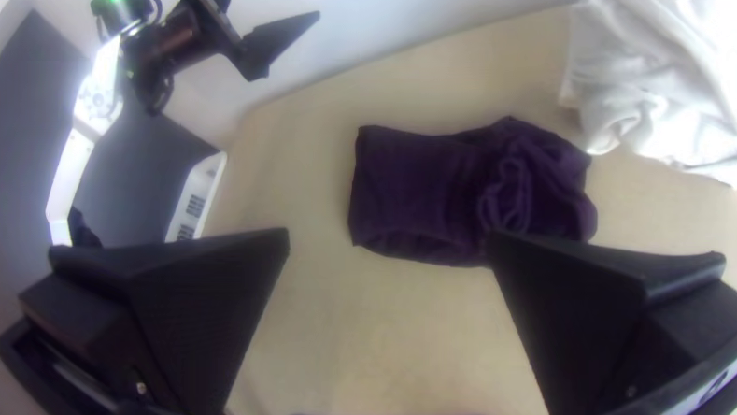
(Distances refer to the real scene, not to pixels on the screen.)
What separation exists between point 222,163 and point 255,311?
0.90 metres

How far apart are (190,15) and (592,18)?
1.132 feet

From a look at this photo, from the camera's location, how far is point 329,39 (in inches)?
28.67

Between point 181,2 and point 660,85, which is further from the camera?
point 181,2

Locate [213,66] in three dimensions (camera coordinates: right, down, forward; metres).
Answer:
(-0.548, -0.461, 0.940)

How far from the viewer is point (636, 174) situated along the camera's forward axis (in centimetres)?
24.2

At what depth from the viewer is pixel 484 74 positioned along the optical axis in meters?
0.42

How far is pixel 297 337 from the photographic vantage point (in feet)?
1.49

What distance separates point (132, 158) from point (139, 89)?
1316 millimetres

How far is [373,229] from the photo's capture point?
39.2 cm

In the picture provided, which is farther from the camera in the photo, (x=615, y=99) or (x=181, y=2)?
(x=181, y=2)

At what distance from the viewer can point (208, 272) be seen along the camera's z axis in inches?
2.67

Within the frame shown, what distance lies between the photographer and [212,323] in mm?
69

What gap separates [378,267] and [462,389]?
7.44 inches

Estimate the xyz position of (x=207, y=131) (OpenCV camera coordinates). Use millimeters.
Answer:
(-836, -361, 1477)

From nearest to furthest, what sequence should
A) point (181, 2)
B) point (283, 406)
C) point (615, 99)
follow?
point (615, 99) < point (181, 2) < point (283, 406)

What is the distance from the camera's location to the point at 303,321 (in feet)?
1.51

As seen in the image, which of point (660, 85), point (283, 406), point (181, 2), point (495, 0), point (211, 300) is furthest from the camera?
point (495, 0)

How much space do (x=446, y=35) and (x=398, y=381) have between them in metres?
0.67

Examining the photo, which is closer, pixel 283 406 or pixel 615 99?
pixel 615 99

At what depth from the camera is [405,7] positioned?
1.905 feet

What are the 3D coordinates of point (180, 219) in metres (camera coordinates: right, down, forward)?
(-0.738, 0.073, 1.113)

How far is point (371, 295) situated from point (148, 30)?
1.292 ft
